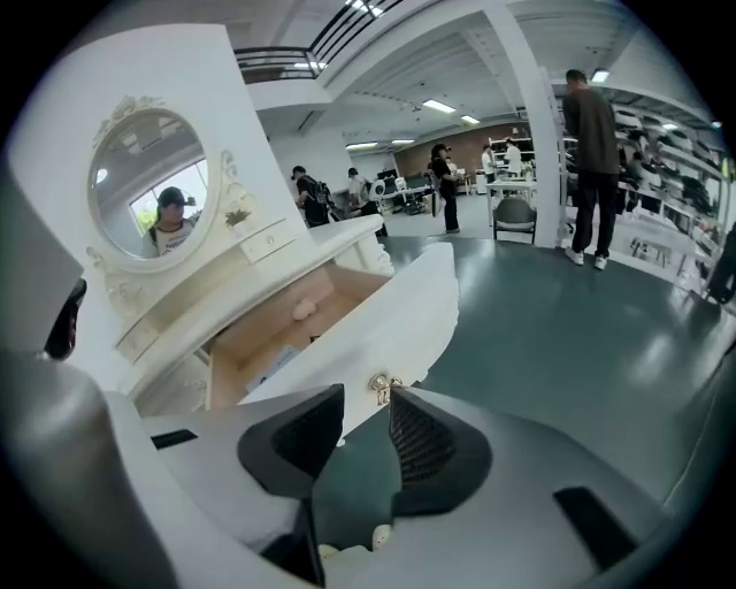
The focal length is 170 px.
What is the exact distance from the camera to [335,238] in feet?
1.02

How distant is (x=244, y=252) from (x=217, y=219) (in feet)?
0.57

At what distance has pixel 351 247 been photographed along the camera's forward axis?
1.185 feet

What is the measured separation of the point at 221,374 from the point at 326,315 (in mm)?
227

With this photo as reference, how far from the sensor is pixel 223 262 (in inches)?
16.61

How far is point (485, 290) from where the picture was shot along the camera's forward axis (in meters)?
1.06

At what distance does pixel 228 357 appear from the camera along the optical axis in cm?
29.2

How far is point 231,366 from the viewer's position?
283 mm

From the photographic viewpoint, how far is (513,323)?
0.77m

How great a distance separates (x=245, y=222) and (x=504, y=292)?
1.40 metres

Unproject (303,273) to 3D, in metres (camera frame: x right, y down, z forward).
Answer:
(-0.111, -0.046, 0.283)

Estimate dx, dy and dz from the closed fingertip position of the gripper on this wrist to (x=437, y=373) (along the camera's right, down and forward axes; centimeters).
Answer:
(32.0, 27.7, 61.3)

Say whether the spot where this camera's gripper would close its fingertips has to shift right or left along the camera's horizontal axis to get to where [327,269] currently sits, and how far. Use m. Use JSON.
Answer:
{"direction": "left", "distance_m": 0.086}

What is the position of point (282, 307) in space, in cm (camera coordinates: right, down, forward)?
(-18.6, 1.6, 35.1)

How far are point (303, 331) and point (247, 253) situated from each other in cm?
32.2

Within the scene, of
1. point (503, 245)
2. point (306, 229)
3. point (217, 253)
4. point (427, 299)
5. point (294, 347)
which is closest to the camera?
point (427, 299)

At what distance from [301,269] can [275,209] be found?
0.47 m

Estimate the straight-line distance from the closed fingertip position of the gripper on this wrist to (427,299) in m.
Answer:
0.10

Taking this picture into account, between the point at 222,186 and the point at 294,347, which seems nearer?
the point at 294,347

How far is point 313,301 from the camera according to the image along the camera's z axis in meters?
0.39

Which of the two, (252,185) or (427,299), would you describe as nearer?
(427,299)

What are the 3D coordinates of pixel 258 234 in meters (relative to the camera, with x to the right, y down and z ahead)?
(-0.329, -0.198, 0.447)

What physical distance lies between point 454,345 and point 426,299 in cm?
78.5

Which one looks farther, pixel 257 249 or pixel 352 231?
pixel 257 249

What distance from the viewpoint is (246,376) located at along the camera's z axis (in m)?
0.28

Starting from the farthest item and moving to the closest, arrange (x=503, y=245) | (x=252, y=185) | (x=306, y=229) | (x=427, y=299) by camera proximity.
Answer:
(x=503, y=245) > (x=306, y=229) > (x=252, y=185) > (x=427, y=299)

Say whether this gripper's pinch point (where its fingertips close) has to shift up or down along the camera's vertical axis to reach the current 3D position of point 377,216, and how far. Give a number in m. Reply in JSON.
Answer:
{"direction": "up", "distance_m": 0.243}
